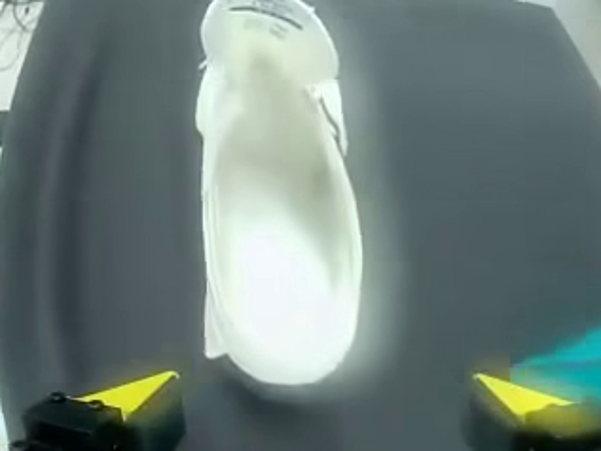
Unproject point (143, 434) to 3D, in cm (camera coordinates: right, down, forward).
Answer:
(-3.9, 5.0, 8.3)

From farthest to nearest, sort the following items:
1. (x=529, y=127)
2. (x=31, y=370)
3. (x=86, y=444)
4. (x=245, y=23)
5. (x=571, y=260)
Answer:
(x=529, y=127) > (x=571, y=260) > (x=31, y=370) > (x=245, y=23) > (x=86, y=444)

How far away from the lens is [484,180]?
332 mm

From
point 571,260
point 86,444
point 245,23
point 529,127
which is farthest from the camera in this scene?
point 529,127

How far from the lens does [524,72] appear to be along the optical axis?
0.397 meters

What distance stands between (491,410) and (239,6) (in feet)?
0.589

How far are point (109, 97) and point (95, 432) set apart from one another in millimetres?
305

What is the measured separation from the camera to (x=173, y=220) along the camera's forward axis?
0.277 meters

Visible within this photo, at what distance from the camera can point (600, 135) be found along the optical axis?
1.288ft

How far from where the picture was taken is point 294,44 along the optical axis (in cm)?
18.0

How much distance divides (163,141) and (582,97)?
0.499 metres

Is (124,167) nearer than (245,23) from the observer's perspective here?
No

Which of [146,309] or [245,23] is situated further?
[146,309]

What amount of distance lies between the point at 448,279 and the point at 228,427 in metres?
0.196

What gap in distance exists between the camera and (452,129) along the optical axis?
0.345 meters

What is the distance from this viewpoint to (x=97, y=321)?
24.6 cm

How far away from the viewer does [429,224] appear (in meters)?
0.308

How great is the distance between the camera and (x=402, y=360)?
269mm

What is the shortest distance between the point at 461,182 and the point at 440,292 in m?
0.102

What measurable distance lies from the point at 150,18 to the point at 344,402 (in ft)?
1.240

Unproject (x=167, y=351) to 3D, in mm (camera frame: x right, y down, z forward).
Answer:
(-89, 83, 248)

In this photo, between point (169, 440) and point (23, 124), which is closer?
point (169, 440)

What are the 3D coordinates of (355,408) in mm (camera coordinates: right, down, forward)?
(36, 126, 253)
